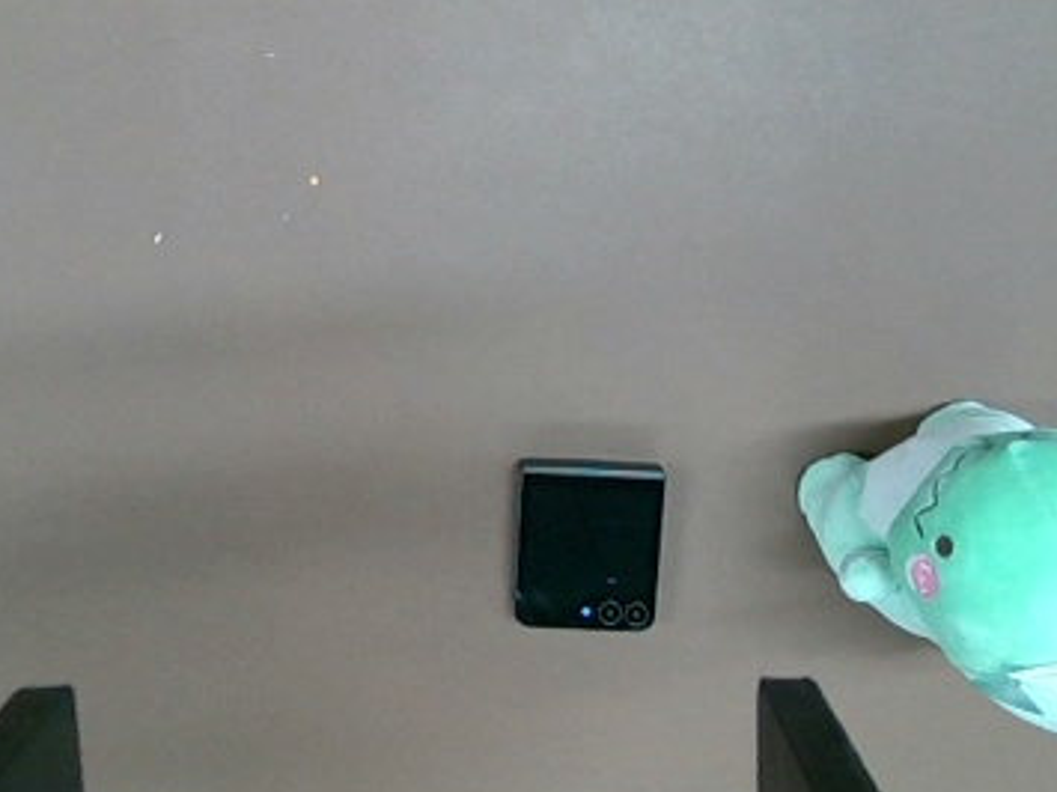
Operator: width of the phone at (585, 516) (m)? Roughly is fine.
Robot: 0.07m
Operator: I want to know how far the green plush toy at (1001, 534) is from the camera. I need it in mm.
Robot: 409mm
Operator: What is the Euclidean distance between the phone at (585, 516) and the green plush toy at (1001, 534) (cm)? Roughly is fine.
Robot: 21cm
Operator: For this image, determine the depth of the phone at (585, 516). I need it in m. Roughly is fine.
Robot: 0.57m
